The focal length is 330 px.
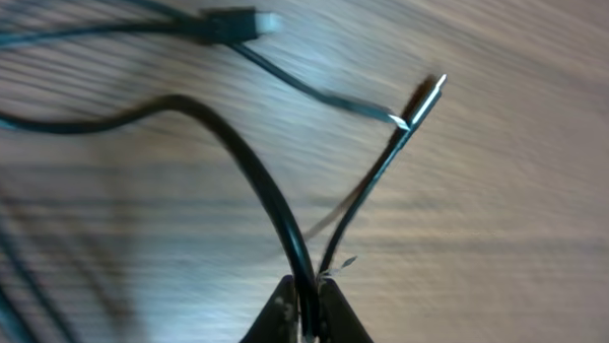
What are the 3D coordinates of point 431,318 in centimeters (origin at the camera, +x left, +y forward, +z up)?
(-8.6, 21.8, -9.9)

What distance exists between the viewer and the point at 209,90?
151mm

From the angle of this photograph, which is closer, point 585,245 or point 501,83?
point 501,83

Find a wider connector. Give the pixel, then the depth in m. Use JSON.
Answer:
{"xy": [239, 22], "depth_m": 0.147}

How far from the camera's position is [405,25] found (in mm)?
165

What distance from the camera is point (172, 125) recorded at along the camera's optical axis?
15.1 cm

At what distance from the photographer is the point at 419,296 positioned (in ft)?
0.689

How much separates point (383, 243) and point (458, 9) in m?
0.133

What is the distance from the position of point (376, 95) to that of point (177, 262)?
13.2 centimetres

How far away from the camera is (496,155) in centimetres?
19.8

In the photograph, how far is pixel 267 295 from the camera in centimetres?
18.4

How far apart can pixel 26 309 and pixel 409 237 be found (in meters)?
0.200

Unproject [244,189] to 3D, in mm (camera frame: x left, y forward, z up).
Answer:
(30, 166, -9)

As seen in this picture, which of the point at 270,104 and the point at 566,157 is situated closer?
the point at 270,104

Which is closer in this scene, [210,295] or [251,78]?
[251,78]

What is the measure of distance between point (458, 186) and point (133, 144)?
0.581 ft

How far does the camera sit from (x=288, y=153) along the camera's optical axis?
0.547ft

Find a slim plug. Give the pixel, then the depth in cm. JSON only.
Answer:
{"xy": [429, 98], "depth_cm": 17.7}

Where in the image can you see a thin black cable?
(255, 166)

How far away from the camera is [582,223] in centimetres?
23.0
